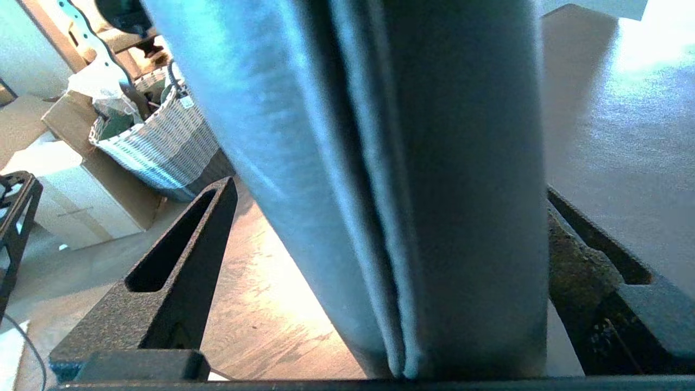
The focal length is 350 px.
[request] How far is pixel column 71, row 276 from me, looking through this camera? Spell it out.
[reply] Forty-four inches.
[request] Of pixel column 171, row 99 and pixel column 162, row 202, which sits deeper in the scene?
[reply] Pixel column 162, row 202.
[request] How far into the scene is pixel column 12, row 42, counting from the camera? Spell it out.
[reply] Forty-eight inches.
[request] I'd like the distance from the camera to pixel column 80, row 175. Spell it out.
[reply] Thirty-nine inches.
[request] Pixel column 80, row 175 and pixel column 71, row 276: distance? Spell it out.
[reply] Fourteen inches.
[request] Camera distance of pixel column 10, row 155? Spell it out.
[reply] Forty-three inches.
